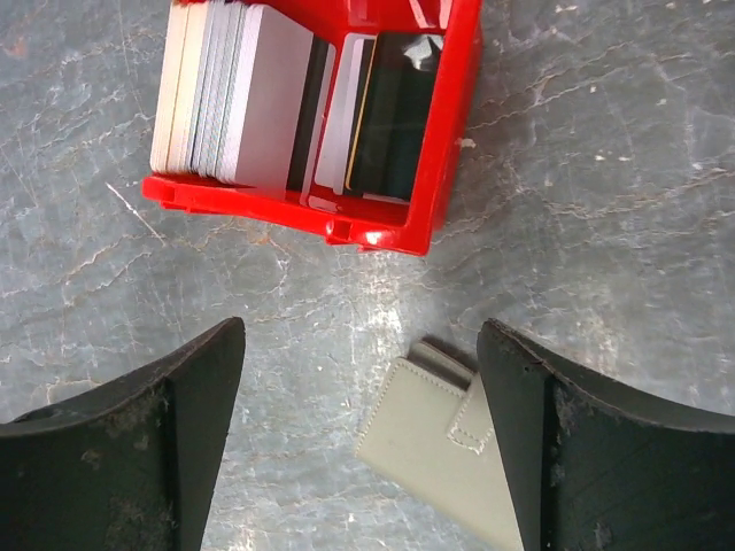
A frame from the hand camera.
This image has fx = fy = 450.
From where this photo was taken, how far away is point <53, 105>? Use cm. About 33.4 cm from the camera.
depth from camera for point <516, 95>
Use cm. Approximately 22.7 cm.
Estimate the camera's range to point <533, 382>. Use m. The depth is 0.102 m.
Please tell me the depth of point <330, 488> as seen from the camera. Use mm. 283 mm, roughly.
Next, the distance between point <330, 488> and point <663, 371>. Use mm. roughly 200 mm
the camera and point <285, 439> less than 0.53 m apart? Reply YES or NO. YES.
